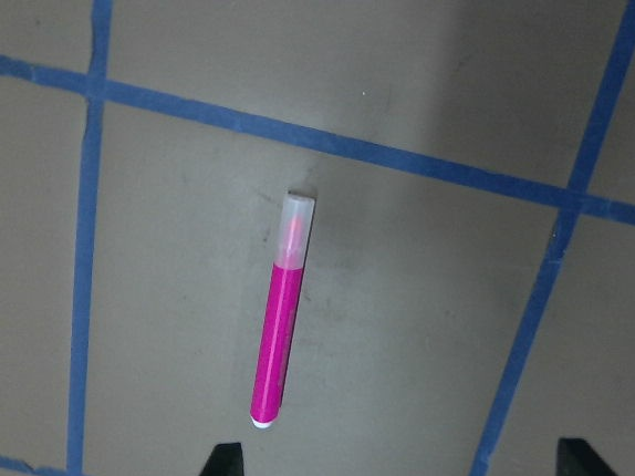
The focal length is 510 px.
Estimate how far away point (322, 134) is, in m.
0.250
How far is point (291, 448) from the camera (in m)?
0.308
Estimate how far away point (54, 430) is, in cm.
31.3
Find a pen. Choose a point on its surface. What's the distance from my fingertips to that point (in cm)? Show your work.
Where the fingertips would meet: pixel (396, 451), depth ≈ 16.0 cm
Pen: pixel (279, 326), depth ≈ 27.1 cm
Ahead = object depth - fingertip depth = 27.1 - 16.0 = 11.1 cm
Right of the fingertips ≈ -5.3 cm
Down from the fingertips ≈ -2.7 cm
Distance = √(ahead² + right² + down²) = √(11.1² + (-5.3)² + (-2.7)²) = 12.6 cm
